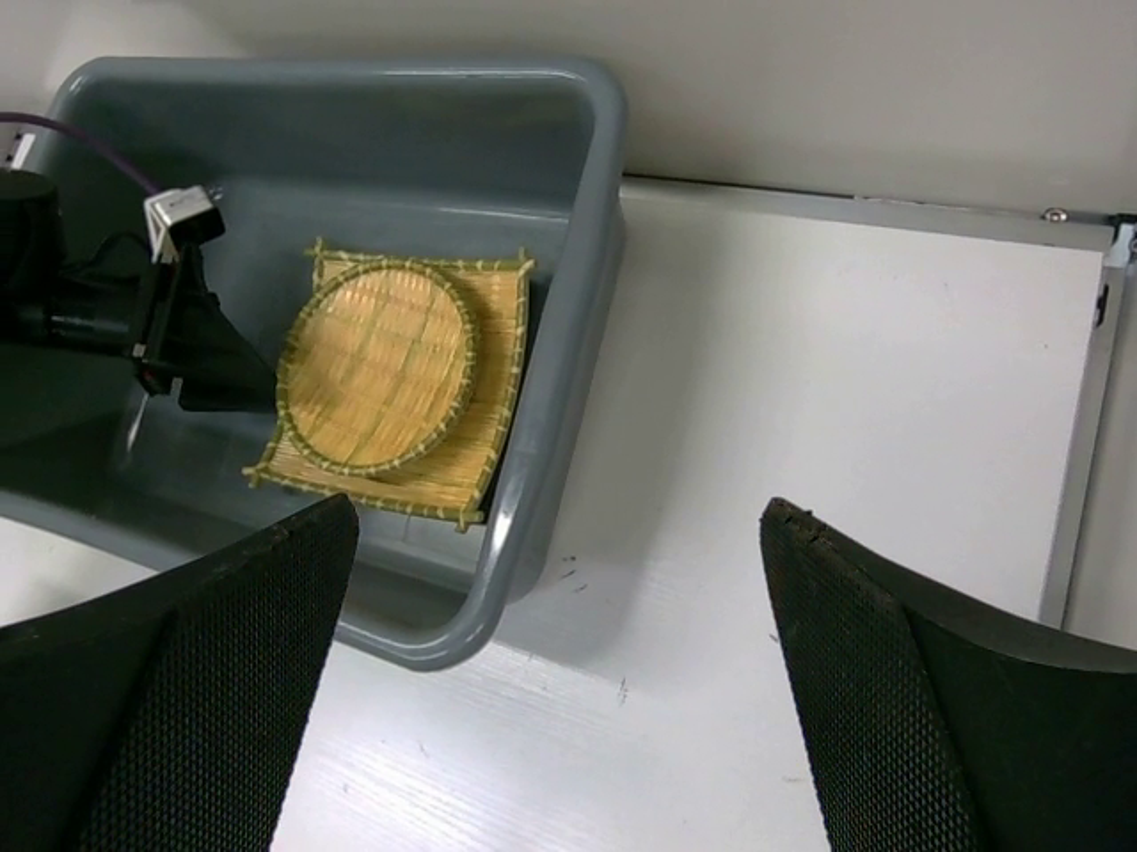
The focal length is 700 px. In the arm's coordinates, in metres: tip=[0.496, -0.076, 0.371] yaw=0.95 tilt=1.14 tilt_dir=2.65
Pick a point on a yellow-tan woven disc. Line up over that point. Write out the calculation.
Yellow-tan woven disc: pixel (381, 350)
Where the gripper would land: (721, 571)
Gap right in the image ≈ -0.257 m
Gap up in the image ≈ 0.174 m
Image right, in the arm's axes = (cos(yaw), sin(yaw)) = (cos(0.95), sin(0.95)) = (0.582, 0.813)
Image up, in the arm's axes = (-sin(yaw), cos(yaw)) = (-0.813, 0.582)
Move = gap right × image right + gap up × image up = -0.257 × (0.582, 0.813) + 0.174 × (-0.813, 0.582) = (-0.291, -0.108) m
Goal = tip + move = (0.496, -0.076) + (-0.291, -0.108) = (0.205, -0.184) m
Distance to move = √((-0.291)² + (-0.108)²) = 0.310 m
Lined up before moving (within 0.02 m)? 0.310 ≥ 0.02, so no
